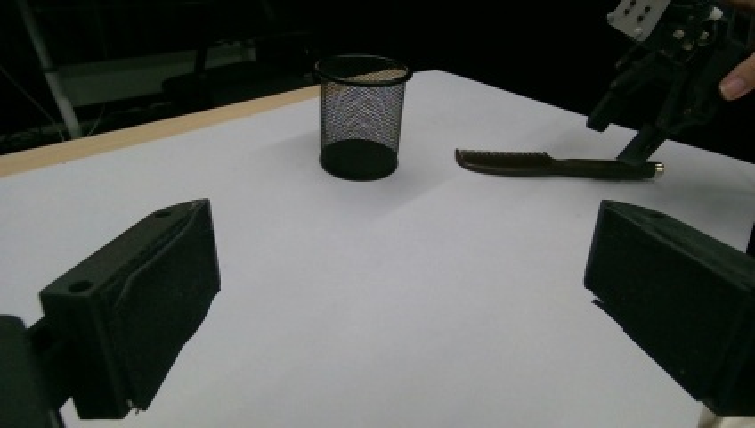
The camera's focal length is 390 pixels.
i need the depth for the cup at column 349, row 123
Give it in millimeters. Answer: That's 348 millimeters.
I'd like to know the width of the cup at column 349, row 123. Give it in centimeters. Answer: 7.4 centimeters or so.
